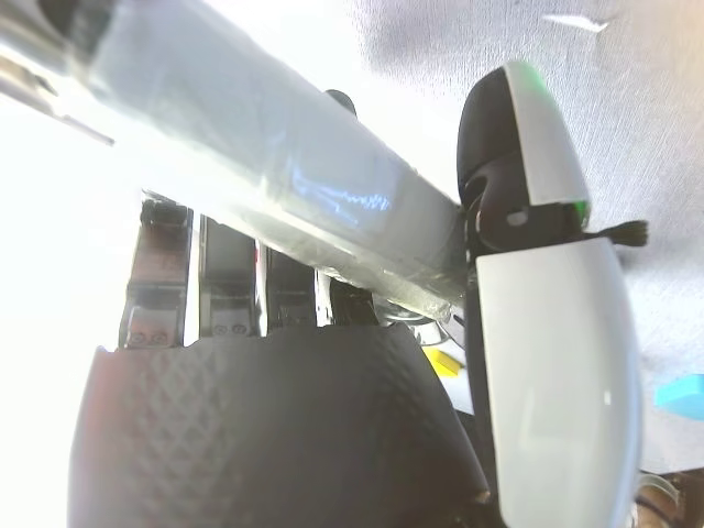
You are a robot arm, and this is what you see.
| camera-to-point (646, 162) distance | 13.3 cm |
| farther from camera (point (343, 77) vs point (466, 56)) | point (343, 77) |
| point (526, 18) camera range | 11.1 cm |
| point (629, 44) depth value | 10.6 cm |
